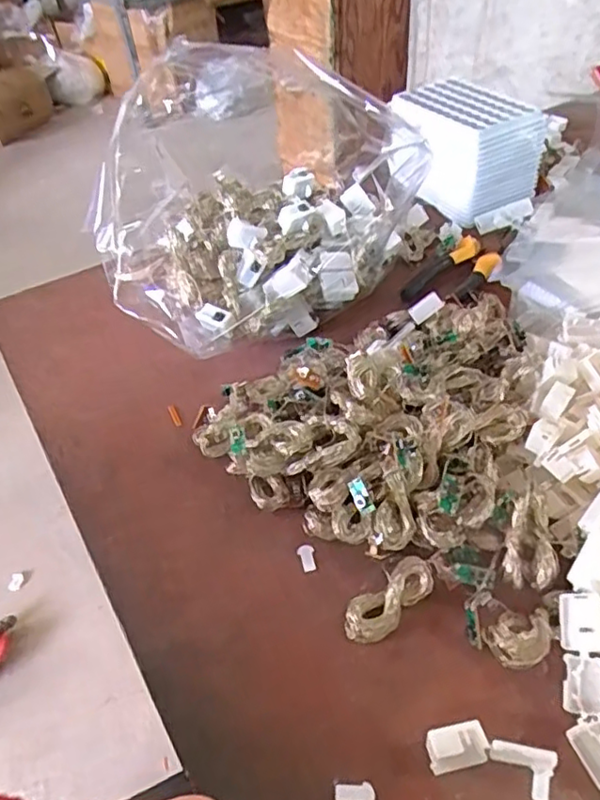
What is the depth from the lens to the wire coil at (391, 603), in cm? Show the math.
Edge pixels: (346, 636), (431, 567)
Real size parallel to the image plane: about 6.0 cm
Apparent size = sqrt((431 - 346)^2 + (636 - 567)^2) = 109 px
Focal length: about 620 px
Distance = focal length * real size / apparent size = 620 * 6.0 / 109 = 34.1 cm
